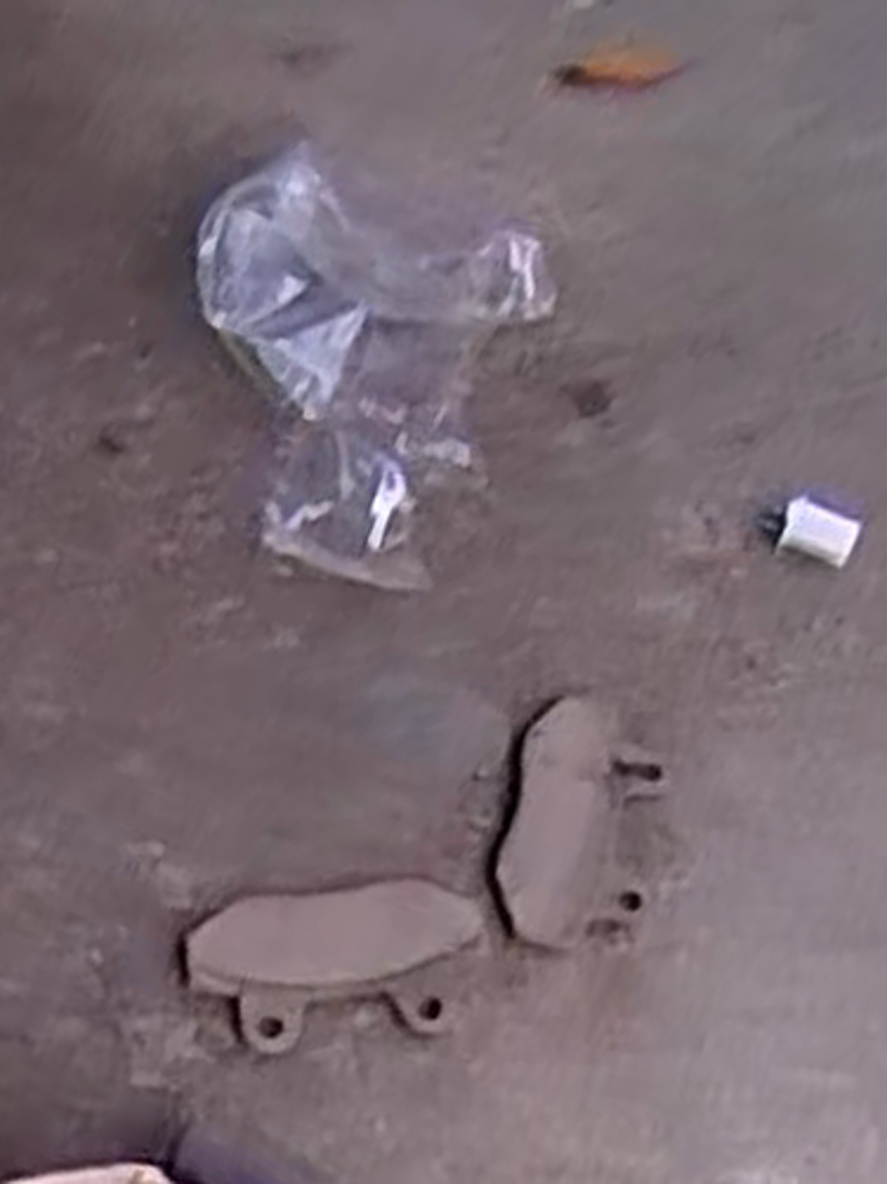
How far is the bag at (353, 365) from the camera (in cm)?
53.7
